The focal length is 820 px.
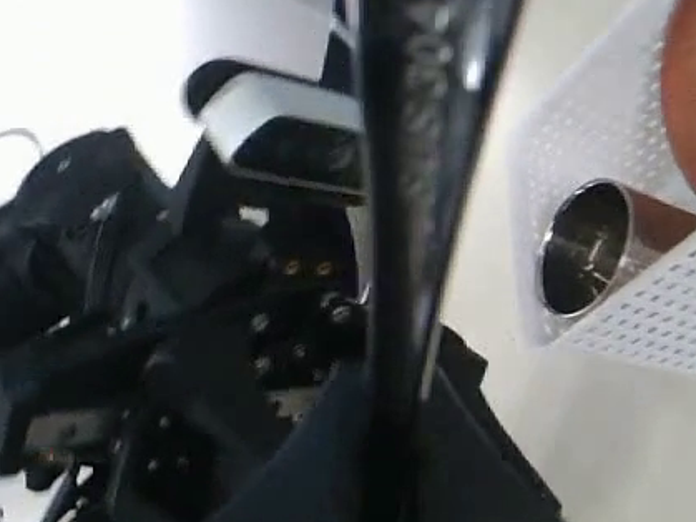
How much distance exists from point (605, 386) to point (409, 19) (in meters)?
0.422

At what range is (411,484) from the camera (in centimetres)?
8.9

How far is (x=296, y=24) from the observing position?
126.07 inches

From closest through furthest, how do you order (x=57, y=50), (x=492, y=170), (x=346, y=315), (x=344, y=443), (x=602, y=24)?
(x=344, y=443), (x=346, y=315), (x=602, y=24), (x=492, y=170), (x=57, y=50)

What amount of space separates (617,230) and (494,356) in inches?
9.07

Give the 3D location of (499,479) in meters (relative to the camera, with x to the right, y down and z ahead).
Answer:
(0.015, 0.022, 0.085)

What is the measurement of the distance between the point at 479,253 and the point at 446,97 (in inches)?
23.12

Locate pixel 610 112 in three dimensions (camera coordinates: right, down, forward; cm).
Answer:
(14.0, -7.9, 43.2)

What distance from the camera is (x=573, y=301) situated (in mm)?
374

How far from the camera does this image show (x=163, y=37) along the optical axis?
9.900 ft

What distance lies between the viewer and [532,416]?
20.27 inches

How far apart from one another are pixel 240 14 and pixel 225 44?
14.3cm

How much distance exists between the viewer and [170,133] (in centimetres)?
298.2

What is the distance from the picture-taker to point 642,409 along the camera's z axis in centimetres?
42.6

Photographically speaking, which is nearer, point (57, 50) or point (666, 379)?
point (666, 379)

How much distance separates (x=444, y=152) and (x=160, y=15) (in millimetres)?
3163

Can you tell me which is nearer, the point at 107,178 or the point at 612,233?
the point at 107,178

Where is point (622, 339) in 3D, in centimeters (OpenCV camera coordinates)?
(11.9, 3.4, 35.7)

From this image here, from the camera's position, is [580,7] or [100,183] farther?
[580,7]

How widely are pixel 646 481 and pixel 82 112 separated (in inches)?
109.78

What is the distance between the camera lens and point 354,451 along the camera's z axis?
90 millimetres

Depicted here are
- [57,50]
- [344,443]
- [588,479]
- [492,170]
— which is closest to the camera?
[344,443]

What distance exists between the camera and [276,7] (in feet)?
10.446
